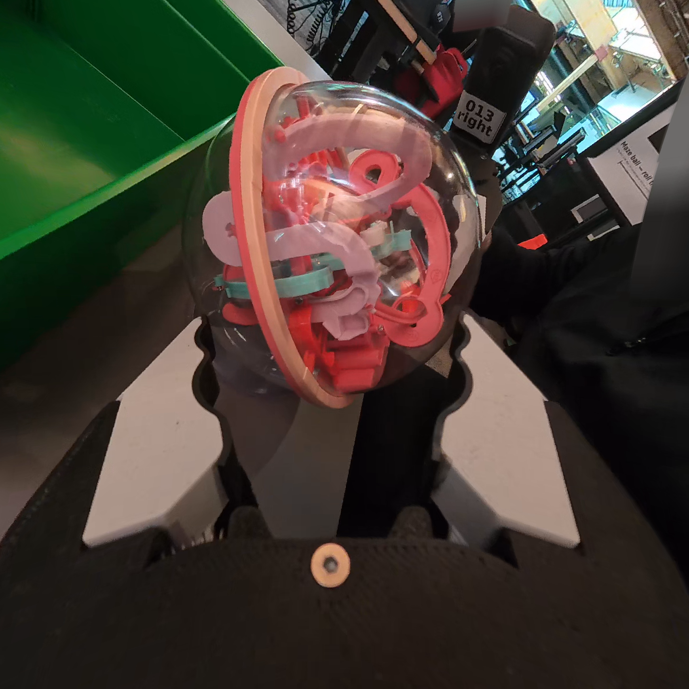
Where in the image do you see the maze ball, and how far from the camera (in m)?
[343,231], 0.103 m

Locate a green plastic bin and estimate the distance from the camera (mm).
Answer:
(55, 149), 199 mm

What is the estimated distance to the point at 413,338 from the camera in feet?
0.41

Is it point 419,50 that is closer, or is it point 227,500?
point 227,500

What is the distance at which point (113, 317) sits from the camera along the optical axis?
18.0cm

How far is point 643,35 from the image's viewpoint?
4.75 metres

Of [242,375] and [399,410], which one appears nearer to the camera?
[242,375]

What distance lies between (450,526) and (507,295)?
0.47 m

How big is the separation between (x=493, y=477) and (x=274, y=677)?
0.05 m

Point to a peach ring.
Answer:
(256, 231)

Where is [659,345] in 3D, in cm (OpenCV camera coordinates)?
(27.8, 0.1, 29.4)

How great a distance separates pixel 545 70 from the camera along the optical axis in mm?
4714

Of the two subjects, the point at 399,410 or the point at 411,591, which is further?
the point at 399,410

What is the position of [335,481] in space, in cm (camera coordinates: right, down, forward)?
(-0.7, 9.7, 22.5)

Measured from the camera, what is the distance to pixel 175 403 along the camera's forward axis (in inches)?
3.24

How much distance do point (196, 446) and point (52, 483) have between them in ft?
0.09

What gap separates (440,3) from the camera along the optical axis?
1351mm

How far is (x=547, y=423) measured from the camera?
80mm

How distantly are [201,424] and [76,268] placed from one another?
0.339ft

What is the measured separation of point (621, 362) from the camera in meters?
0.31
